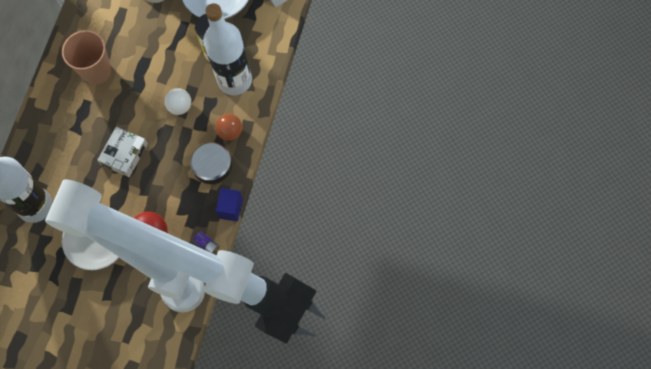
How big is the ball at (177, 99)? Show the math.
Physical size ≈ 5.4 cm
Endpoints: (177, 88), (177, 114)
Size in the image = 114 - 88 = 26 px
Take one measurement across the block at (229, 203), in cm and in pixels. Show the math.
Physical size ≈ 6.2 cm
Endpoints: (226, 219), (232, 190)
Size in the image = √((232 - 226)² + (219 - 190)²) = 30 px
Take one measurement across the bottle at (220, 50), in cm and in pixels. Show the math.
Physical size ≈ 7.4 cm
Endpoints: (208, 54), (243, 43)
Size in the image = √((243 - 208)² + (54 - 43)²) = 37 px
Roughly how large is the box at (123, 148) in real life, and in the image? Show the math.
Physical size ≈ 8.7 cm
Endpoints: (112, 169), (132, 133)
Size in the image = √((132 - 112)² + (169 - 133)²) = 41 px
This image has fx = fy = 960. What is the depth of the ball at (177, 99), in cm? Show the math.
Distance from the camera = focal length × physical size / size in the image = 960 × 5.4 / 26 = 199.4 cm
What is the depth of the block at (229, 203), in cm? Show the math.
Distance from the camera = focal length × physical size / size in the image = 960 × 6.2 / 30 = 198.4 cm
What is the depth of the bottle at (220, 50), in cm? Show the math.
Distance from the camera = focal length × physical size / size in the image = 960 × 7.4 / 37 = 192.0 cm
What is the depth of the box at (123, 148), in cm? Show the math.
Distance from the camera = focal length × physical size / size in the image = 960 × 8.7 / 41 = 203.7 cm
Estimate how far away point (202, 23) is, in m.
2.018
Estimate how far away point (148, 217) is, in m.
1.936
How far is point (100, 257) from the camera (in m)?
1.980
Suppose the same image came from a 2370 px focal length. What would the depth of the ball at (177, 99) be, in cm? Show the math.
Distance from the camera = focal length × physical size / size in the image = 2370 × 5.4 / 26 = 492.2 cm
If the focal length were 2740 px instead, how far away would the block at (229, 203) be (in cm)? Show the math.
Distance from the camera = focal length × physical size / size in the image = 2740 × 6.2 / 30 = 566.3 cm
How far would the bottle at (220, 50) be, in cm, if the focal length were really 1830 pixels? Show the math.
Distance from the camera = focal length × physical size / size in the image = 1830 × 7.4 / 37 = 366.0 cm
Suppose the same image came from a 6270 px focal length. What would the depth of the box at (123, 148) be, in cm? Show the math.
Distance from the camera = focal length × physical size / size in the image = 6270 × 8.7 / 41 = 1330.5 cm
